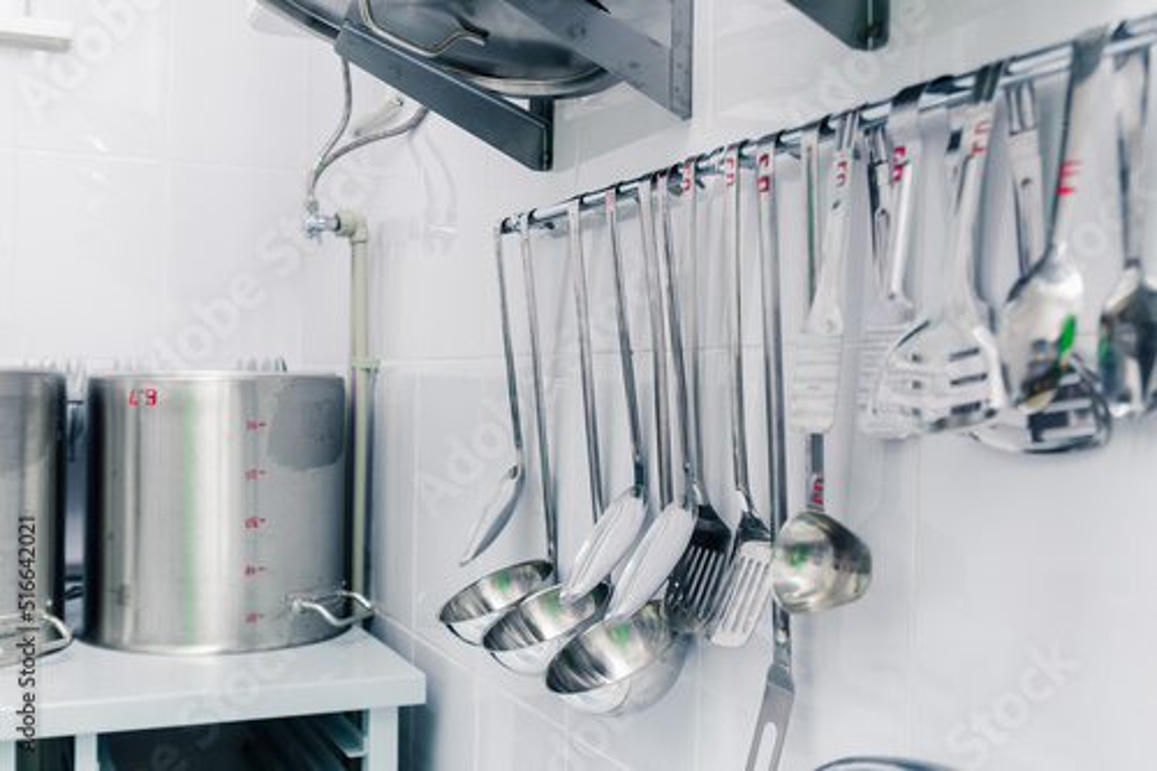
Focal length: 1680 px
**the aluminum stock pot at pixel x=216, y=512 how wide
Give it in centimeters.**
Something like 34.0 centimeters.

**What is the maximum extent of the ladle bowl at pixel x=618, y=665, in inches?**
That's around 4.8 inches.

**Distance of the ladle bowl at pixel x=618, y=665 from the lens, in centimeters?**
138.7 centimeters, roughly.

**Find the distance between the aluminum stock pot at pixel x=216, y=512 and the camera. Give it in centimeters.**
I'd say 203.2 centimeters.

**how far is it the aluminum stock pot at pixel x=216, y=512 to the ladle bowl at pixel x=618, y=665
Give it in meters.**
Roughly 0.803 meters in a straight line.

